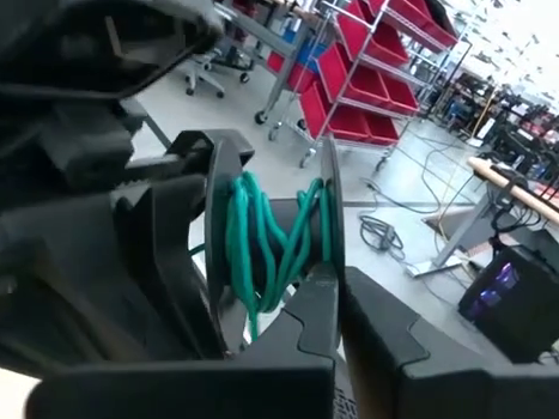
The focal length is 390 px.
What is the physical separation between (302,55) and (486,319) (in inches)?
94.38

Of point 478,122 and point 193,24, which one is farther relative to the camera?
point 478,122

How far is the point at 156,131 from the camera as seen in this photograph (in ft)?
8.18

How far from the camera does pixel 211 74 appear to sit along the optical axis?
3.73 meters

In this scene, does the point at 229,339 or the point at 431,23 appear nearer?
the point at 229,339

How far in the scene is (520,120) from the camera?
472.2 cm

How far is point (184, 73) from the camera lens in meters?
3.50

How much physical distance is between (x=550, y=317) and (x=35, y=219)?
231.6cm

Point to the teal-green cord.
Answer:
(265, 242)

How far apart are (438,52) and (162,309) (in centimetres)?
366.4

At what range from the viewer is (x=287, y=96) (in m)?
3.50

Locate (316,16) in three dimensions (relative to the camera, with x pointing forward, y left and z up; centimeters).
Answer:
(299.9, -29.2, 150.5)

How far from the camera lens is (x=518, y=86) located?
4.68 meters

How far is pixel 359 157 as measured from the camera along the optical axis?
391.6 cm

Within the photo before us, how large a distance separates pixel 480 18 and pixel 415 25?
108.96 inches

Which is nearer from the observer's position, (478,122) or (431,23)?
(431,23)

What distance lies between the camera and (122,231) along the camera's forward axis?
11.9cm

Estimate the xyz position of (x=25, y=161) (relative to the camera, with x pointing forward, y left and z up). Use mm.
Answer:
(111, 70, 13)
